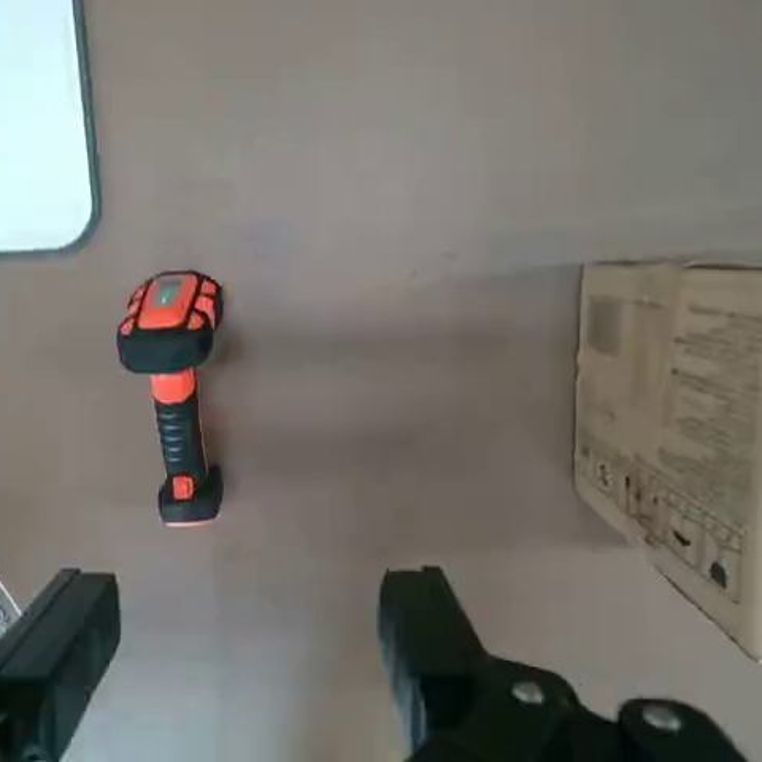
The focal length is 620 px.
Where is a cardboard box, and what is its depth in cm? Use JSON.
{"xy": [692, 429], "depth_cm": 35.6}
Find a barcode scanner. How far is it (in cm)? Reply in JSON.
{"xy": [170, 391], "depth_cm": 44.9}
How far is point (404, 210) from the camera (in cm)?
49.7
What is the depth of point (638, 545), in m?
0.423
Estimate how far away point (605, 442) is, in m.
0.469
